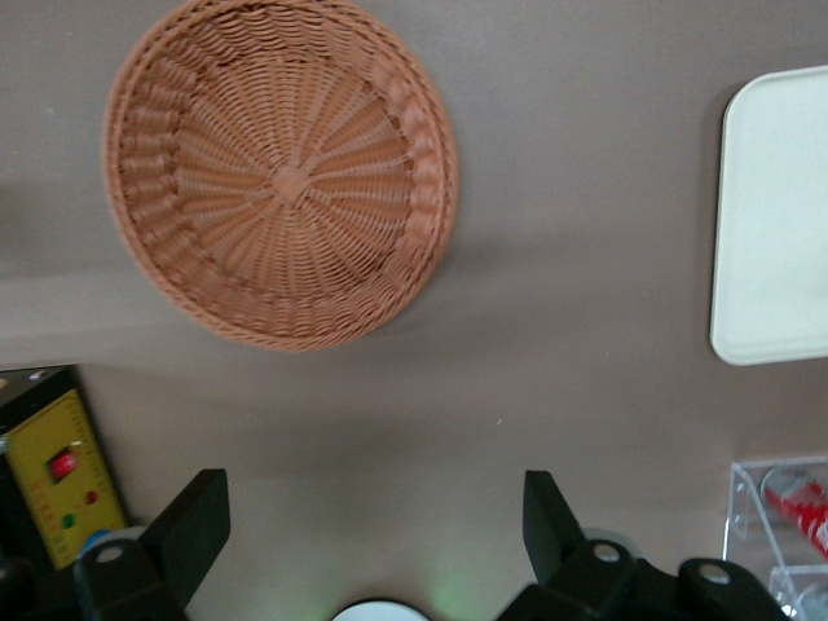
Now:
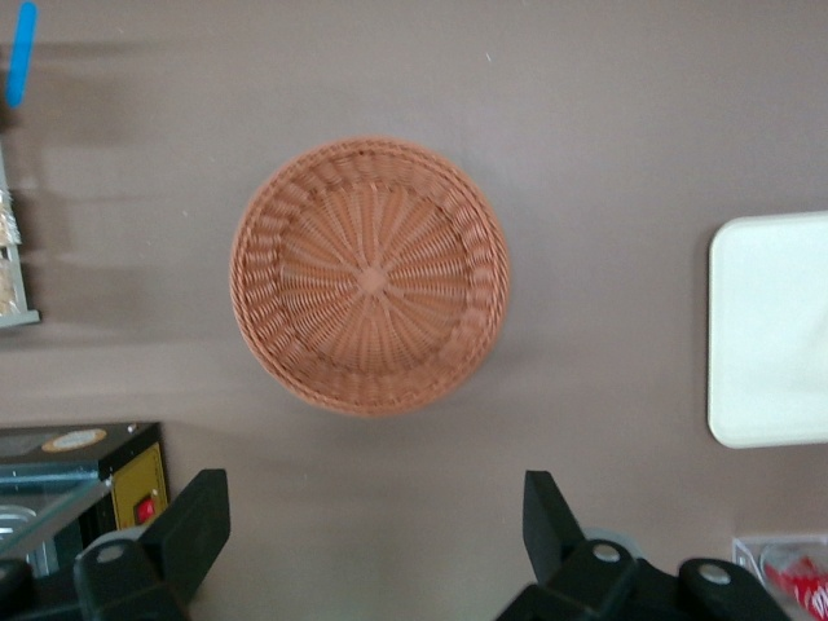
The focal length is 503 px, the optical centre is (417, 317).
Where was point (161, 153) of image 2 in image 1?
out of view
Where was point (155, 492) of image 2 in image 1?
[78, 443]
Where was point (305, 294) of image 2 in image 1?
[213, 206]
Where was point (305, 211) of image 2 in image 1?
[195, 97]
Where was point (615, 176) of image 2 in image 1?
[599, 23]
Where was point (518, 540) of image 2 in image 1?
[489, 473]
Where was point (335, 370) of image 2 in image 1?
[261, 297]
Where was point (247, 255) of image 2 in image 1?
[125, 161]
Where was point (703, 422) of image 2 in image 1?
[704, 335]
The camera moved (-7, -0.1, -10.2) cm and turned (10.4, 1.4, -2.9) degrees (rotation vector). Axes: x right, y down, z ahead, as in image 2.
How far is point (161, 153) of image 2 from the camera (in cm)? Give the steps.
In image 1: out of view, so can't triangulate
Estimated depth ~ 56.6 cm
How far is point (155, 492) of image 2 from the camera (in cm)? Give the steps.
In image 1: (78, 443)
Lens distortion: small
Without the rotation = (78, 443) rotated by (-10.4, -1.4, 2.9) degrees = (29, 529)
Parallax in x = 29 - 155 = -126 px
Pixels from centre = 29 - 417 = -388 px
Depth = (focal length * move right - pixels from centre * move ahead) / parallax = (503 * (-7) - (-388) * (-10.2)) / (-126) = (-3521 - 3957.6) / (-126) = -7478.6 / (-126) = 59.4 cm
